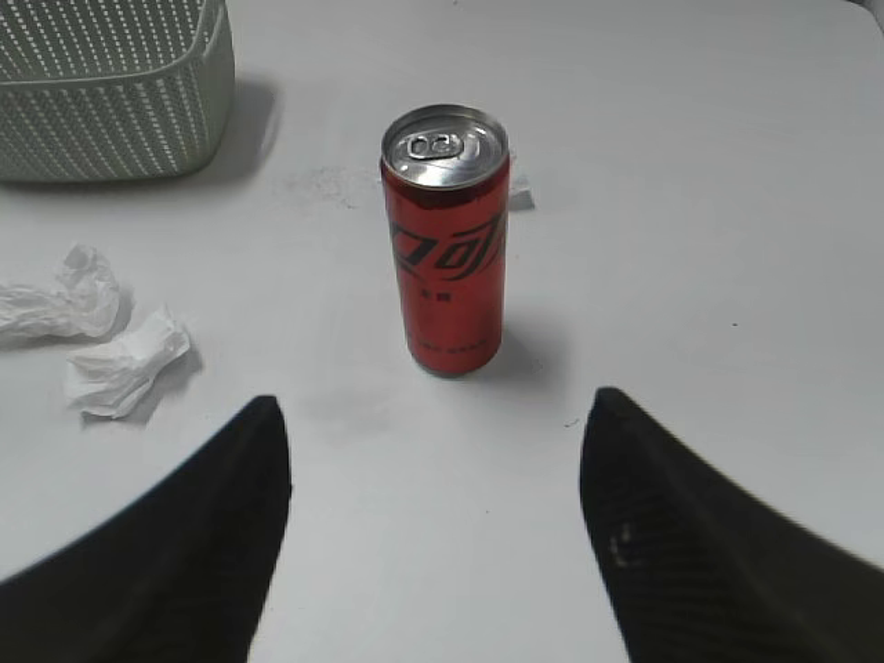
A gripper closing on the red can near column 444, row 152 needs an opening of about 2 in.
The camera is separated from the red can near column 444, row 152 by 11 in.
